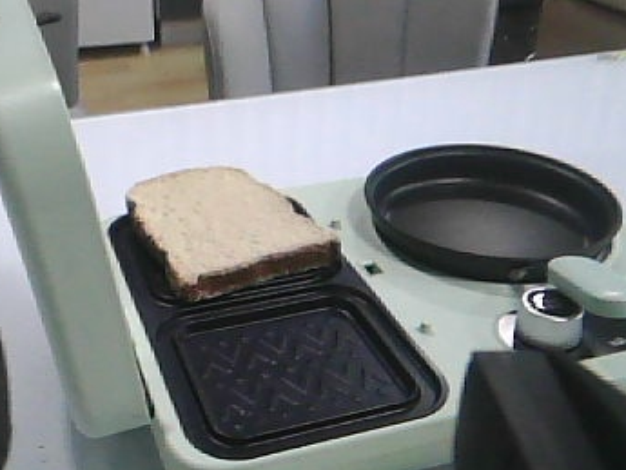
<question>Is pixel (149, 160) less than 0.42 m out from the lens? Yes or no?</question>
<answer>No</answer>
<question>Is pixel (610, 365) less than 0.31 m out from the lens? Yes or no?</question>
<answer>No</answer>
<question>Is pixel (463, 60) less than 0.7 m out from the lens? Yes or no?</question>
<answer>No</answer>
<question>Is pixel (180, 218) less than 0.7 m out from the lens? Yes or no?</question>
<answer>Yes</answer>
